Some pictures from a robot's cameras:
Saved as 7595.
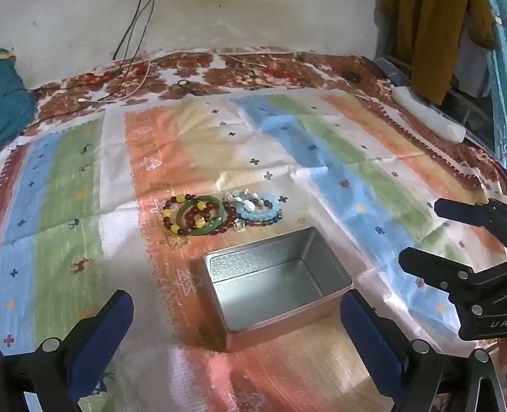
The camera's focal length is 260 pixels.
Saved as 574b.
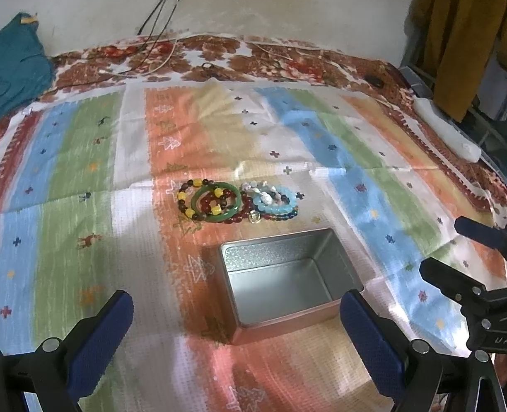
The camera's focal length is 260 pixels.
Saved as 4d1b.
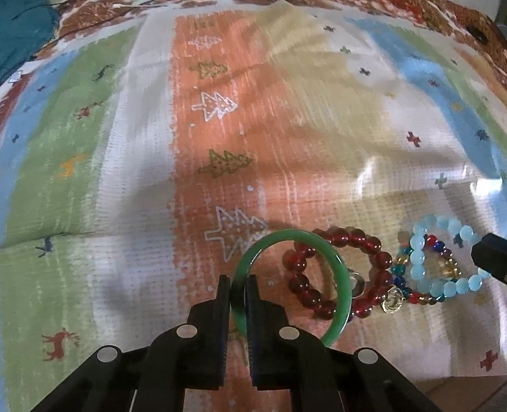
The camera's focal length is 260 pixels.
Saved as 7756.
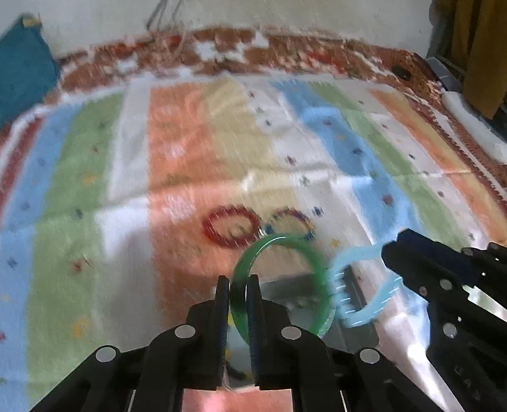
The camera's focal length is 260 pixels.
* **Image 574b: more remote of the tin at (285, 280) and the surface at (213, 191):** The surface at (213, 191).
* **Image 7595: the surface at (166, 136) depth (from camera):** 53 cm.
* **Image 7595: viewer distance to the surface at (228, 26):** 87 cm.
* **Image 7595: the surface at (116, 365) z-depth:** 20 cm.
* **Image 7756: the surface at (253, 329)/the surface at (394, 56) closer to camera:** The surface at (253, 329).
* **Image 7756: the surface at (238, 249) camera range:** 31 cm.
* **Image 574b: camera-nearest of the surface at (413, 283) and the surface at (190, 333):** The surface at (190, 333).
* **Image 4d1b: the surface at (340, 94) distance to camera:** 24 cm.
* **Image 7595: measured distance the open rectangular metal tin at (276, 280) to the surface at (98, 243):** 25 cm.
